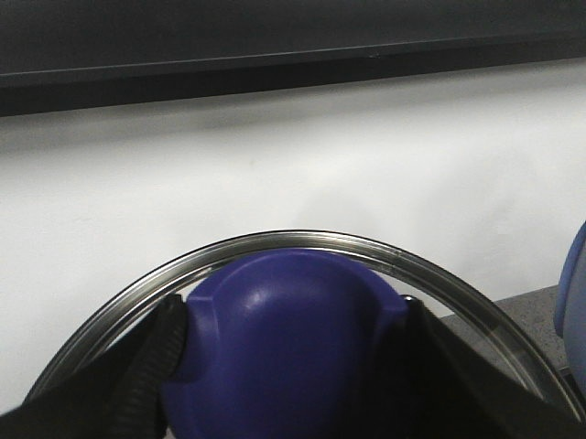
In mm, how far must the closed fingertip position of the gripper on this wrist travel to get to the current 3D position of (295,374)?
14

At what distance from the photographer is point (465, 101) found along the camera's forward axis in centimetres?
38.7

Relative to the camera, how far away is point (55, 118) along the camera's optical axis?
0.292 m

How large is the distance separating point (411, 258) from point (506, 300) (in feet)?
1.398

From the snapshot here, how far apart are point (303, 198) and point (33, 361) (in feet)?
0.864

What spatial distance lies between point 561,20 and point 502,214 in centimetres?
21.8

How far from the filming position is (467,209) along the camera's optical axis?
45.1cm

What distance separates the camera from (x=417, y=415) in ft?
0.322

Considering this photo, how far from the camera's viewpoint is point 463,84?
37.7cm

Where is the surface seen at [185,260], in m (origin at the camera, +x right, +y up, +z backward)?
(-0.043, -0.023, -0.178)

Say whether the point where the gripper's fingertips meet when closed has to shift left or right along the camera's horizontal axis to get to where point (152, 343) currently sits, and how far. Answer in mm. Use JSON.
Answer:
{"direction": "left", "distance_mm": 29}

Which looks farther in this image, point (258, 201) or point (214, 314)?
point (258, 201)

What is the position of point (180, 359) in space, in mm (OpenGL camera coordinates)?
(-25, -34, -99)

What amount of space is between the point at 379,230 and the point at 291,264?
32.2 centimetres

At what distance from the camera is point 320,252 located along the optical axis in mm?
120

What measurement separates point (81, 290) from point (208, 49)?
0.225 meters

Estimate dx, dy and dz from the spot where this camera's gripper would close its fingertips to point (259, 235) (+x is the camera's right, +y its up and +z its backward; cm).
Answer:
(-1.4, 1.9, -7.5)

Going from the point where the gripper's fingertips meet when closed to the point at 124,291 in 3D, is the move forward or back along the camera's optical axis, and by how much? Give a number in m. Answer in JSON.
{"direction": "forward", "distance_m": 0.057}

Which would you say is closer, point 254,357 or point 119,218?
point 254,357

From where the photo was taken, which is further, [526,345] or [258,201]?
[258,201]

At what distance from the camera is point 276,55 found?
25.7cm

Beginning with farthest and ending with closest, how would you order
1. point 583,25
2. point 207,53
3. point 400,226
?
point 400,226 > point 583,25 > point 207,53

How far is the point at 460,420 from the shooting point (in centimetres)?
8.7

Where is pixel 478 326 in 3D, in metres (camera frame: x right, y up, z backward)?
(0.072, -0.049, -0.177)

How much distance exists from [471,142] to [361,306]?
1.122ft

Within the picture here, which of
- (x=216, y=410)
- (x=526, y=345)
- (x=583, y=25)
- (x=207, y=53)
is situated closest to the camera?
(x=216, y=410)

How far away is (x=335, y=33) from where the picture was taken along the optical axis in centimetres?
26.5
